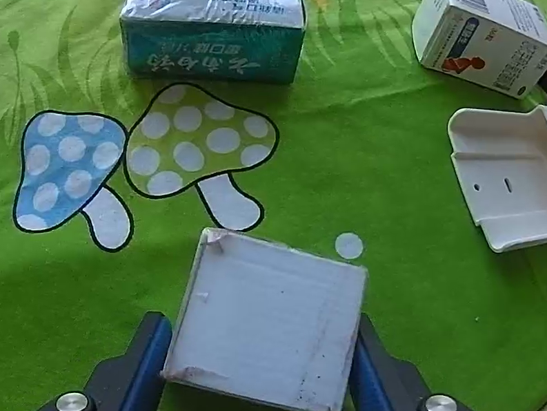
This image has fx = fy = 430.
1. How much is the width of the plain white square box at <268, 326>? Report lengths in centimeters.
4.5
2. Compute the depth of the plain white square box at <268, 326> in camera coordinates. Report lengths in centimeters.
10.1
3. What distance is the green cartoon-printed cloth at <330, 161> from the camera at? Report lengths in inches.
6.3
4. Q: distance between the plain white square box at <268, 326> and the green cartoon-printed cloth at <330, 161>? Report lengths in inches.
3.1
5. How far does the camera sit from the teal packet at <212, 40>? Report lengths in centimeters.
14.9
